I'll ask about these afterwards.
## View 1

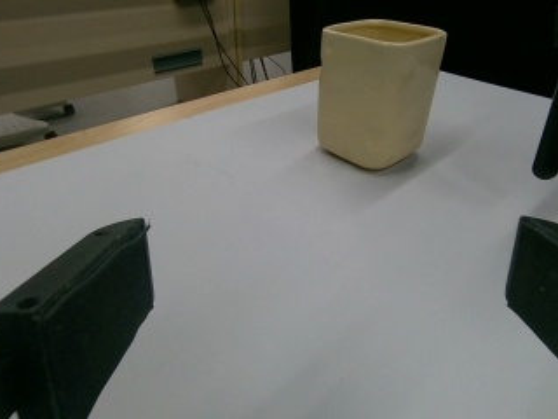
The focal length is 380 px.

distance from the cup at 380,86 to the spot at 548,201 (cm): 16.4
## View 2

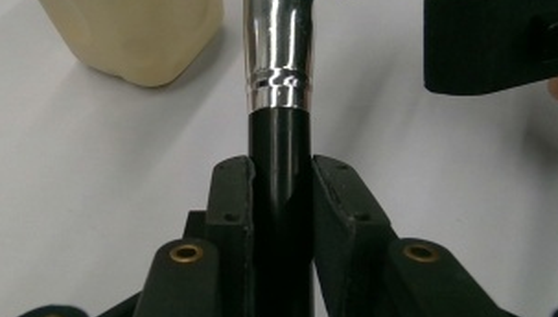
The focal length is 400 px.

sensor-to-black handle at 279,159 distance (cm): 8.6
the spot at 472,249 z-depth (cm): 18.2
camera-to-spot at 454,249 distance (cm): 18.2
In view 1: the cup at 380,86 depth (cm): 28.2
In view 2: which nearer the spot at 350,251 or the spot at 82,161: spot at 350,251
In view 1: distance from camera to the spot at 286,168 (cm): 33.7
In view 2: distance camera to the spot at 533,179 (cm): 20.0
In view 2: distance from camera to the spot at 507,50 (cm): 8.7
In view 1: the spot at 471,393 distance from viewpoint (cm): 17.0
